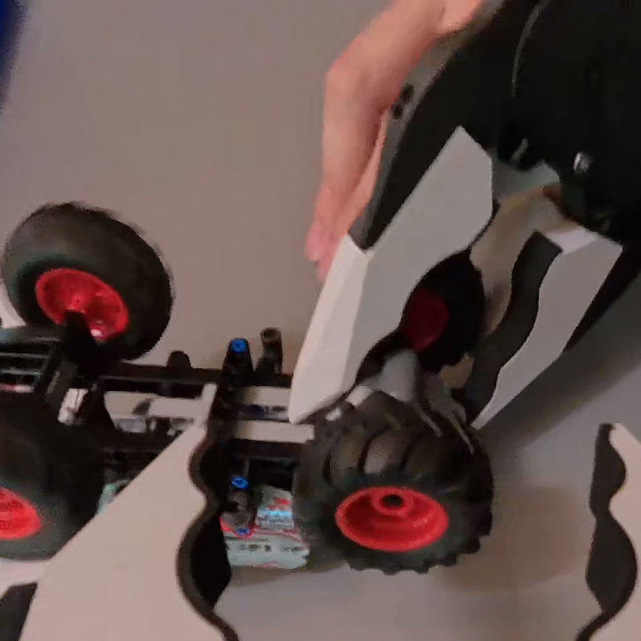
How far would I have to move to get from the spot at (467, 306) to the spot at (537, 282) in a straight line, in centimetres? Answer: approx. 3.1 cm
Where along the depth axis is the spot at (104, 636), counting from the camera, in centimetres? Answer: approx. 7.9 cm
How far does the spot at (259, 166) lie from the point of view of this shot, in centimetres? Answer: approx. 43.2 cm
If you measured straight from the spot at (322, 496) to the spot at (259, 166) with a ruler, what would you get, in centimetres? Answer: approx. 29.7 cm
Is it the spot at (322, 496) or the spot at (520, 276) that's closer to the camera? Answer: the spot at (322, 496)
